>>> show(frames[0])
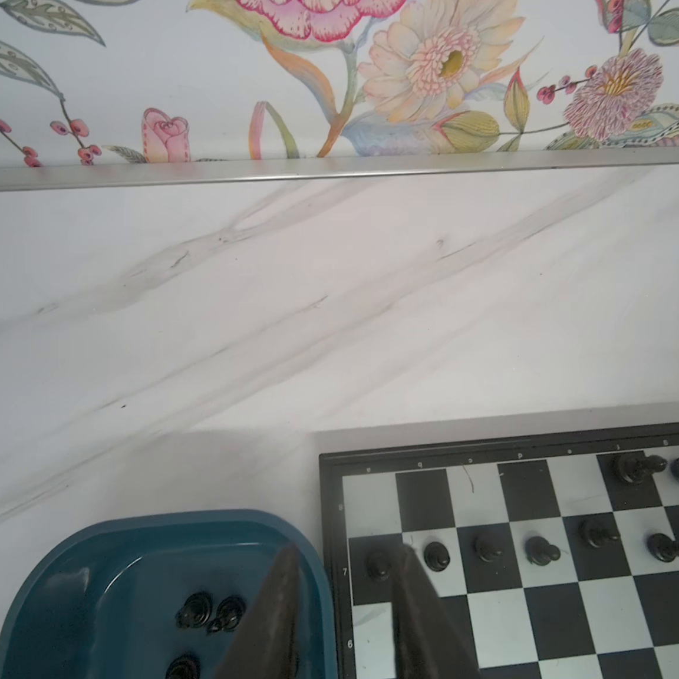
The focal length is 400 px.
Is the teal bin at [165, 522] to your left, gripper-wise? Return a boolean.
True
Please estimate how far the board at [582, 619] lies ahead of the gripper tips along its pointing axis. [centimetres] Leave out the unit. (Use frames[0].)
8.3
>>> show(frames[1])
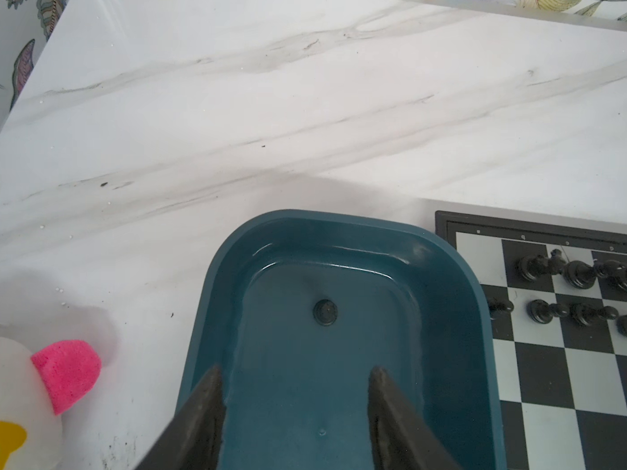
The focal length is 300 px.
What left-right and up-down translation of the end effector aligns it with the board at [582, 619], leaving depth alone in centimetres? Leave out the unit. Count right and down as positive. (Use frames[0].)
+14.6, +16.1
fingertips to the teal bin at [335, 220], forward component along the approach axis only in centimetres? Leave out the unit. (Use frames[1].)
10.3
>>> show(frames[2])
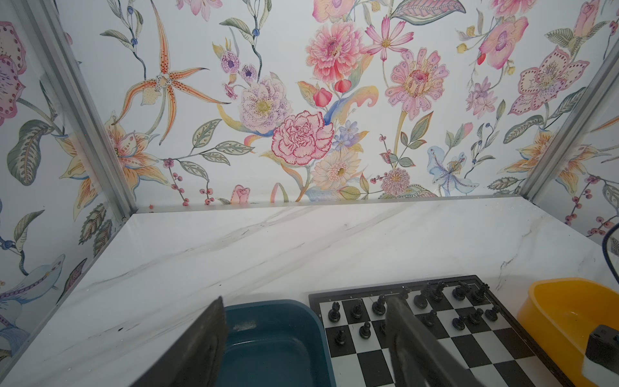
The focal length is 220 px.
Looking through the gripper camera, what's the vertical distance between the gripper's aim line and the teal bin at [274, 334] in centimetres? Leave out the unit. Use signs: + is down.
+22.9
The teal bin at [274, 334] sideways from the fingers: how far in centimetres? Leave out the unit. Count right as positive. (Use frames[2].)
-4.4
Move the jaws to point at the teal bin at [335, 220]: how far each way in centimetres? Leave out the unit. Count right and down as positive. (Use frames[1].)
+2.6, -0.1
